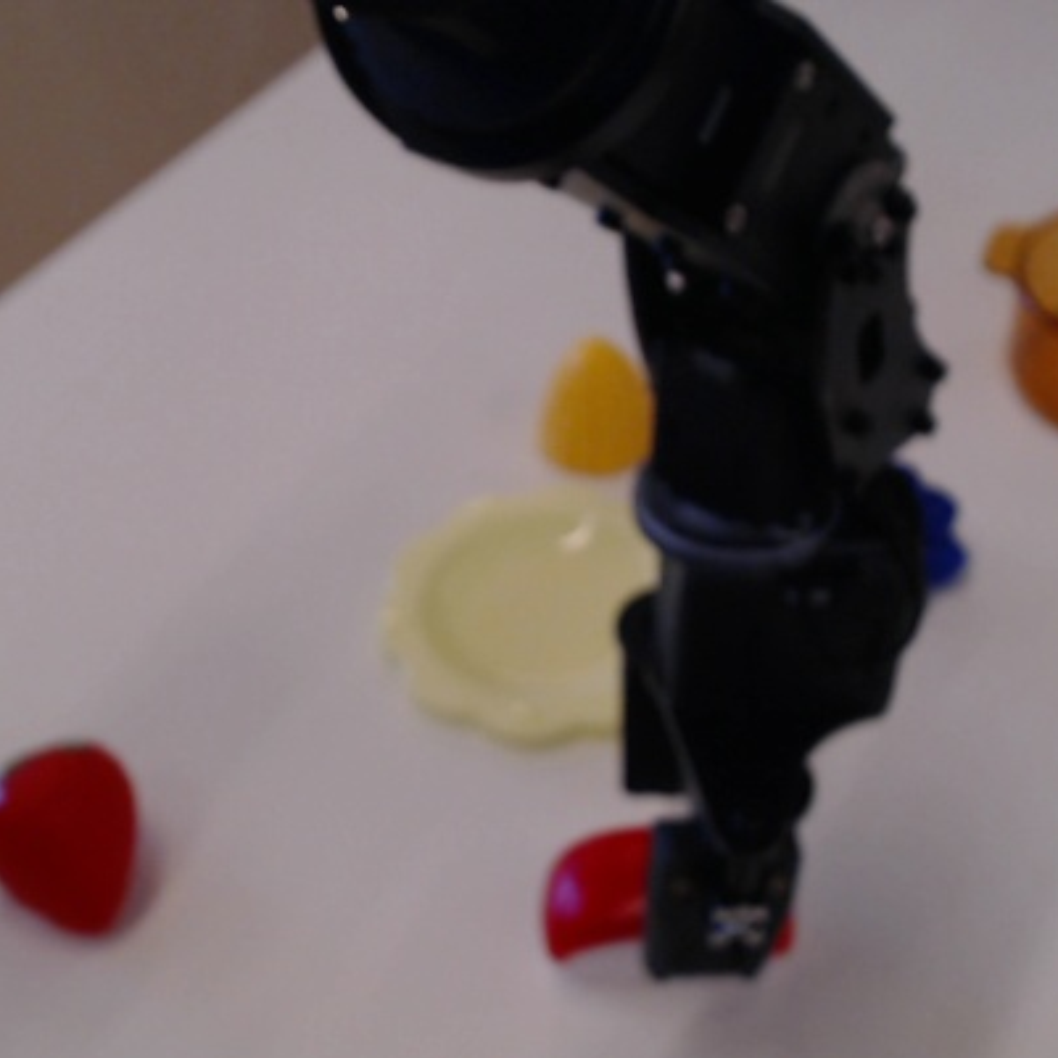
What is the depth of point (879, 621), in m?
0.315
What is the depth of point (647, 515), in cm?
30.2
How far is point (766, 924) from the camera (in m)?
0.317
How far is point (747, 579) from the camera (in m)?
0.305
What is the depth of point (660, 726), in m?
0.387
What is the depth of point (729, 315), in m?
0.292
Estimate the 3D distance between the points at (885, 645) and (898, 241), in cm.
8.7
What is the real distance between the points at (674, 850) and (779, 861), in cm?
2.1
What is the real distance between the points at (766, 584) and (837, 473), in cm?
2.8
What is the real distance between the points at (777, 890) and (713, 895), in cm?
1.3
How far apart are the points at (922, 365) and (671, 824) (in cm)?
10.4
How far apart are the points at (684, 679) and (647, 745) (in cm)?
7.2
